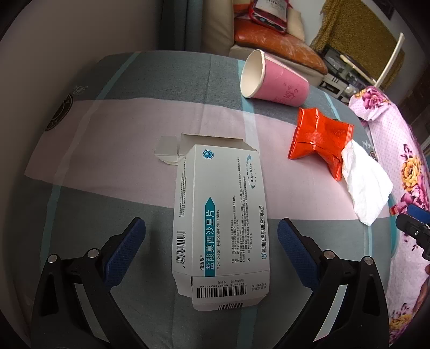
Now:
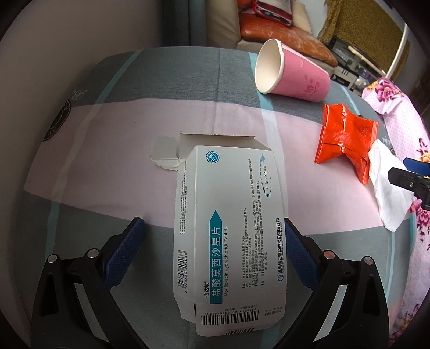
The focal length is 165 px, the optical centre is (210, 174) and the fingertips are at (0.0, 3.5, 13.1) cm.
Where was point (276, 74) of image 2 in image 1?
[257, 81]
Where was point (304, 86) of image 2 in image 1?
[283, 92]
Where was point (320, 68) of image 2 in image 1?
[300, 77]
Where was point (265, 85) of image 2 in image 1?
[248, 90]
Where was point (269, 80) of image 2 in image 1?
[252, 86]
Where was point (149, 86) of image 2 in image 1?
[146, 86]
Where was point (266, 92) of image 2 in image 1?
[249, 96]
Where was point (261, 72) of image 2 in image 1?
[246, 78]
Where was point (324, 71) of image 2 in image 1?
[304, 79]
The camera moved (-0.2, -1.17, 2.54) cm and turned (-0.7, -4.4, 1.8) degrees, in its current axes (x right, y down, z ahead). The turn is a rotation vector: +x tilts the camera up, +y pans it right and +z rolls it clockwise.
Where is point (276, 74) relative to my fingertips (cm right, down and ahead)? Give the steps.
Same point in image 1: (257, 81)
Lens distortion: too large to triangulate
Depth by eye ≈ 17.1 cm
Right of the camera ≈ 8.5 cm
Down from the camera ≈ -12.8 cm
From the fingertips = (right, down, depth) - fingertips = (8.5, -12.8, 17.1) - (0.0, 3.5, 13.1) = (8.5, -16.3, 4.0) cm
Between the fingers? no
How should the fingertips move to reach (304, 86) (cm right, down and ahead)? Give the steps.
Same point in image 1: (283, 92)
Lens distortion: too large to triangulate
Depth by eye ≈ 14.6 cm
Right of the camera ≈ 10.7 cm
Down from the camera ≈ -10.1 cm
From the fingertips = (right, down, depth) - fingertips = (10.7, -10.1, 14.6) - (0.0, 3.5, 13.1) = (10.7, -13.6, 1.5) cm
Between the fingers? no
